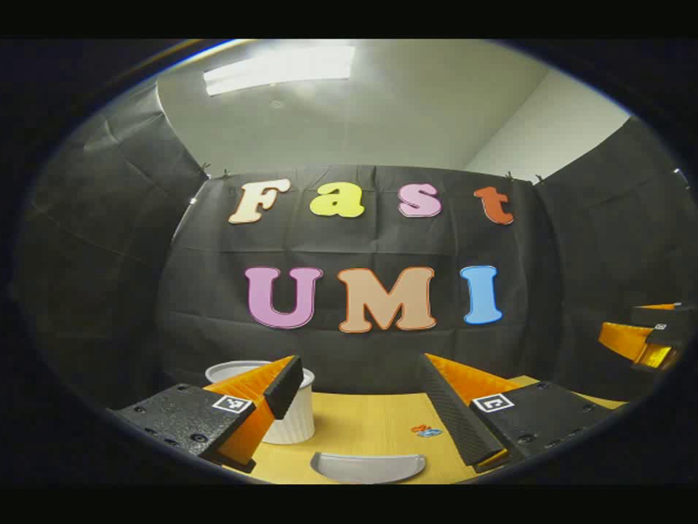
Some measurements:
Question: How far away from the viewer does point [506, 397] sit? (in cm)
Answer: 6.1

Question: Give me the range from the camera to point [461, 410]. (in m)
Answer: 0.068

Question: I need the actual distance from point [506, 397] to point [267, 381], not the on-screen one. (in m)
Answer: 0.122

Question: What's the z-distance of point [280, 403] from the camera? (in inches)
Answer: 4.0

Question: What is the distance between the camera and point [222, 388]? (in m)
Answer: 0.085

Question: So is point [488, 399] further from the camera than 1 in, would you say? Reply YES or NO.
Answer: YES

